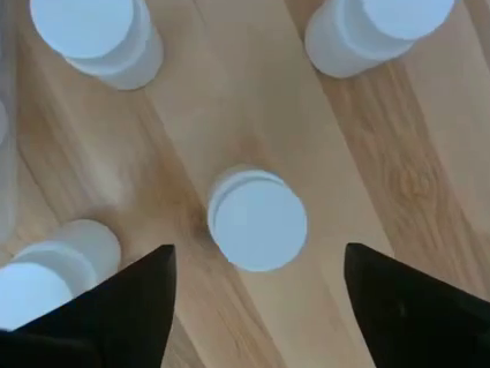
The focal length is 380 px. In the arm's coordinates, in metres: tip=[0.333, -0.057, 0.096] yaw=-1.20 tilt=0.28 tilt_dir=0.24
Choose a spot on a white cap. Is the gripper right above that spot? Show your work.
White cap: pixel (256, 219)
Where the gripper would land: (254, 240)
Error right in the image ≈ 0.001 m
Error up in the image ≈ 0.007 m
Image right, in the arm's axes = (cos(yaw), sin(yaw)) = (cos(-1.20), sin(-1.20)) = (0.362, -0.932)
Image up, in the arm's axes = (-sin(yaw), cos(yaw)) = (0.932, 0.362)
Move = error right × image right + error up × image up = 0.001 × (0.362, -0.932) + 0.007 × (0.932, 0.362) = (0.007, 0.002) m
Goal = tip + move = (0.333, -0.057) + (0.007, 0.002) = (0.340, -0.055) m
Distance to move = √(0.007² + 0.002²) = 0.007 m
Lined up (within 0.02 m)? 0.007 < 0.02, so yes
